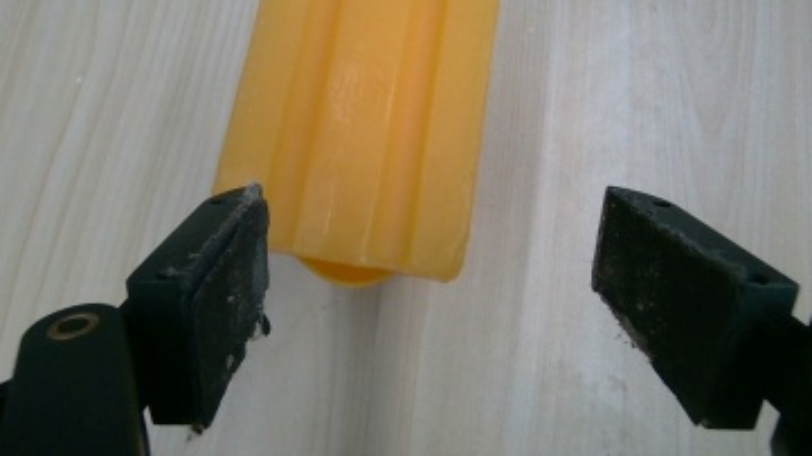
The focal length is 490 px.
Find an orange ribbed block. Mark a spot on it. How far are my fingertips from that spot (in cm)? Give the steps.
Where the fingertips would meet: at (430, 219), depth ~ 11.4 cm
Orange ribbed block: at (354, 131), depth ~ 13.4 cm
Forward = object depth - fingertip depth = 13.4 - 11.4 = 2.0 cm
Right of the fingertips ~ -1.9 cm
Down from the fingertips ~ -2.3 cm
Distance = sqrt(forward**2 + right**2 + down**2) = sqrt(2.0**2 + (-1.9)**2 + (-2.3)**2) = 3.6 cm
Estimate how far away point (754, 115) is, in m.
0.22
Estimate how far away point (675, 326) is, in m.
0.08
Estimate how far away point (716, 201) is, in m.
0.21
